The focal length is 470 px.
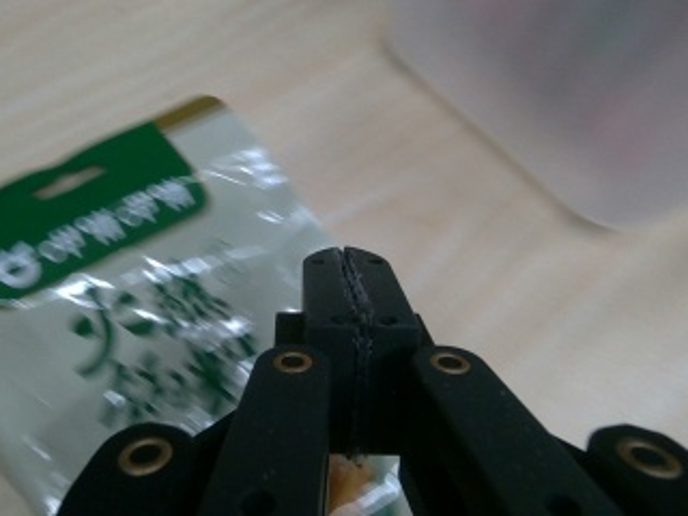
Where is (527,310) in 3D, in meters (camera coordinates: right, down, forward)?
(0.062, 0.018, 0.164)

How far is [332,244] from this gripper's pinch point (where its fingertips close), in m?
0.051

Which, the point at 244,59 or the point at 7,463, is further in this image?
the point at 244,59

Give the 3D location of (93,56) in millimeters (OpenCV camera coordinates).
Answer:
(-103, -83, 182)

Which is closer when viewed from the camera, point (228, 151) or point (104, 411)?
point (104, 411)

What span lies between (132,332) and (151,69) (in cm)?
11.1

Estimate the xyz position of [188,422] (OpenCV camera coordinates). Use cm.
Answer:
(-4.2, 4.5, 12.3)

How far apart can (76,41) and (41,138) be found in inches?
1.96

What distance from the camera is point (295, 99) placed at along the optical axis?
0.611 ft

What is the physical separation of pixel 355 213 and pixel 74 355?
0.335 feet

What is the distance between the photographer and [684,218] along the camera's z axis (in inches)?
7.42

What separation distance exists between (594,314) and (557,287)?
0.015 meters

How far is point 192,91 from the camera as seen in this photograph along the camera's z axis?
18.1 cm

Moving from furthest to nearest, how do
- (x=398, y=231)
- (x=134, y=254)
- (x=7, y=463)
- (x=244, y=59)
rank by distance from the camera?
(x=244, y=59)
(x=398, y=231)
(x=134, y=254)
(x=7, y=463)

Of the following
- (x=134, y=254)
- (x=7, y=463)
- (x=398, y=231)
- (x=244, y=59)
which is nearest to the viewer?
(x=7, y=463)

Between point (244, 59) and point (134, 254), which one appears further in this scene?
point (244, 59)

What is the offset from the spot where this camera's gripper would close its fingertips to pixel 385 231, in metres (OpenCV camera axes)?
(0.016, -0.017, 0.055)

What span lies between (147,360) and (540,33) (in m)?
0.202

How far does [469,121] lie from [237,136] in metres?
0.093

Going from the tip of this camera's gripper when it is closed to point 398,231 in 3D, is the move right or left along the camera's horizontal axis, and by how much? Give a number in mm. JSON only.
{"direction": "right", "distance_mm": 20}

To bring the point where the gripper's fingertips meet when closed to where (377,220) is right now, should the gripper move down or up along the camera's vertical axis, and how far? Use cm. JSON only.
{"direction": "up", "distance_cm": 2.1}

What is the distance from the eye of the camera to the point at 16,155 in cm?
16.0

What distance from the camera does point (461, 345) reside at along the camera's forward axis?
15.6 cm

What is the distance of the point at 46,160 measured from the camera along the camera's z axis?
0.161m

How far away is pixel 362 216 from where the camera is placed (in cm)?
17.0

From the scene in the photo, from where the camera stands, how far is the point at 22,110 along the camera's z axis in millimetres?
168

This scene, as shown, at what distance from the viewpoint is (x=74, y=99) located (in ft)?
0.566
